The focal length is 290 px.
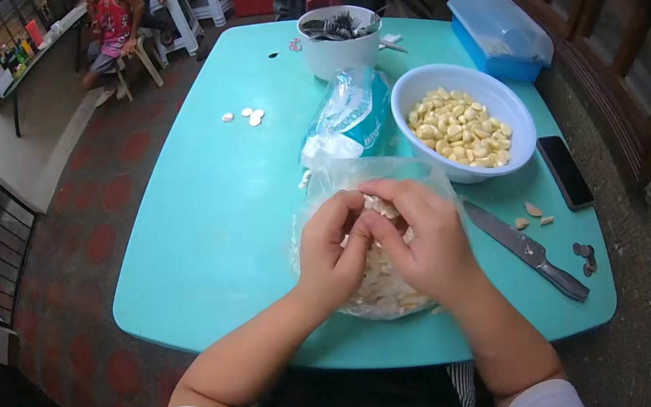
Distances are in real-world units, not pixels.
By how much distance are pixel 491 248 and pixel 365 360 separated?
9.71 inches

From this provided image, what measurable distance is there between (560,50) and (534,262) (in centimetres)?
51.3

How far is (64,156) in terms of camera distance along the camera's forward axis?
1.621 meters

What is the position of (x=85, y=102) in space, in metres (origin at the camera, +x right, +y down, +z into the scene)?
(-2.142, -0.889, 1.787)

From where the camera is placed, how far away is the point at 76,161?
156.8cm

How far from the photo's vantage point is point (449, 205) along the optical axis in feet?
0.747

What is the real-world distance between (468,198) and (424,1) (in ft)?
4.814

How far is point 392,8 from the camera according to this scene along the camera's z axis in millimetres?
1787

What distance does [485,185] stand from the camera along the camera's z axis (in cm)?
44.2

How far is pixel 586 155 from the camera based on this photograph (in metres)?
0.448

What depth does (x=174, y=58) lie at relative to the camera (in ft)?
6.829

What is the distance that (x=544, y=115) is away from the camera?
513 millimetres

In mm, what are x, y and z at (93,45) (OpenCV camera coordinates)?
(-1902, -1284, 1505)

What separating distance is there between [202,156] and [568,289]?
2.291 ft

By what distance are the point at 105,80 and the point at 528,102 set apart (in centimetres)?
269.5

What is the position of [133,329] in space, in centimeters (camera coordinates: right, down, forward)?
(-30.5, 20.2, 35.2)

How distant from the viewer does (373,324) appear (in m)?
0.338

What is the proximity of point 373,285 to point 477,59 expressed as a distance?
635mm
